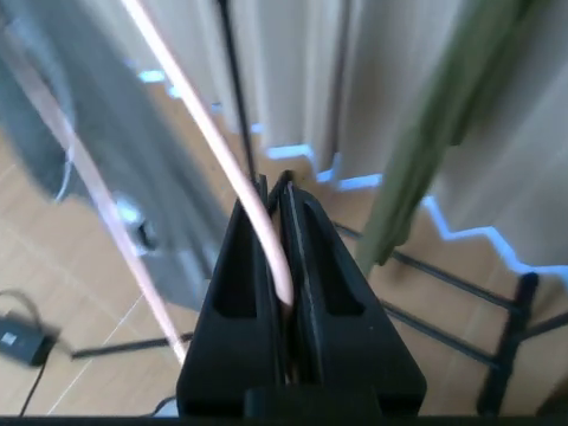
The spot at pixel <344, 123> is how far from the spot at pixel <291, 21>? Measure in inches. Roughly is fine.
approx. 11 inches

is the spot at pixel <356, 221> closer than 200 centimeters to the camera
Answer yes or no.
yes

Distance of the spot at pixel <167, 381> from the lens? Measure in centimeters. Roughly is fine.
approx. 101 centimeters

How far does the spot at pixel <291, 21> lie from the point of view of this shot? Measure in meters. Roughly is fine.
approx. 0.78 meters

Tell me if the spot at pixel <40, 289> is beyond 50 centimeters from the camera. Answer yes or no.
yes

